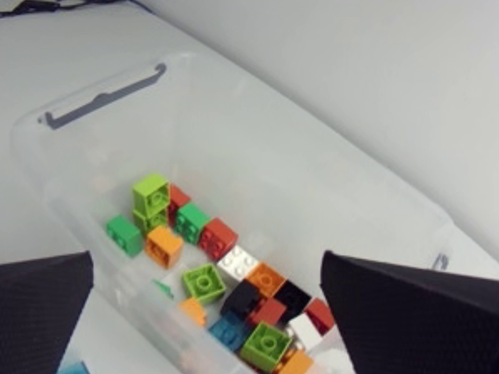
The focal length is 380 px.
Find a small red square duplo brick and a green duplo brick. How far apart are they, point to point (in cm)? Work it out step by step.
Small red square duplo brick: at (217, 241), depth ≈ 37.2 cm
Green duplo brick: at (124, 234), depth ≈ 35.5 cm
Difference across the image ≈ 9.0 cm
Depth difference = 37.2 - 35.5 = 1.7 cm
Distance = √(difference across the image² + depth difference²) = √(9.0² + 1.7²) = 9.2 cm
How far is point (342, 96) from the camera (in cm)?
56.6
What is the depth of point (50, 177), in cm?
21.1
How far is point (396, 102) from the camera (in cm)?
50.1
